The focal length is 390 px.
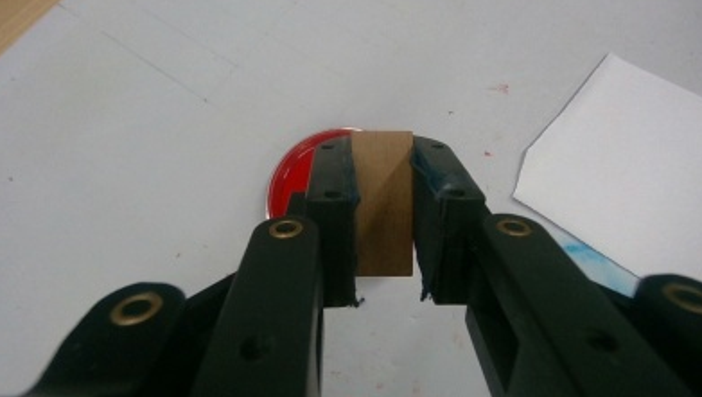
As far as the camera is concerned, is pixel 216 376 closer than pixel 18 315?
Yes

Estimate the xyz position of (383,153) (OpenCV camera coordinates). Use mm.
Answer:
(8, -12, 101)

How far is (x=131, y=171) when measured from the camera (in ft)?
0.775

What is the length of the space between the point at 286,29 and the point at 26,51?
0.186m

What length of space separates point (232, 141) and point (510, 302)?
0.667 feet

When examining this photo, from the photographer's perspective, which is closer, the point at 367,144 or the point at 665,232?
the point at 367,144

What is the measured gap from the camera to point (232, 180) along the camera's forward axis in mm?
227

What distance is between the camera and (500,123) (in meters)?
0.219

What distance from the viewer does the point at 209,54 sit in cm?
25.7

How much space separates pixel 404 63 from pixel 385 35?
0.083 feet

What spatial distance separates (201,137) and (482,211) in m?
0.200

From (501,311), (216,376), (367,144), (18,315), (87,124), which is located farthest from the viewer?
(87,124)

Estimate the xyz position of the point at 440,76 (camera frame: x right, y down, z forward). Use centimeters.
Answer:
(5.4, -7.3, 23.3)

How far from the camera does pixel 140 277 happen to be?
215 mm

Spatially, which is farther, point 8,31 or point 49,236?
point 8,31

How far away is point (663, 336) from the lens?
0.192ft

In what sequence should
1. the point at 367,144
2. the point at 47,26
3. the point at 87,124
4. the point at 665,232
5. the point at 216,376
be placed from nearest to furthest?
1. the point at 216,376
2. the point at 367,144
3. the point at 665,232
4. the point at 87,124
5. the point at 47,26

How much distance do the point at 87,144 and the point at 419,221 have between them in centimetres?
23.9

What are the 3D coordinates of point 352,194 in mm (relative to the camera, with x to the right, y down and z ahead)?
(0, -1, 82)

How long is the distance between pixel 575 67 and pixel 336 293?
21.8cm

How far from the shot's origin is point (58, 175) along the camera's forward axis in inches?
9.49

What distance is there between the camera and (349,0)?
25.7 centimetres

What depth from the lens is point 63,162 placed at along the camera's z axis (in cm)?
24.3
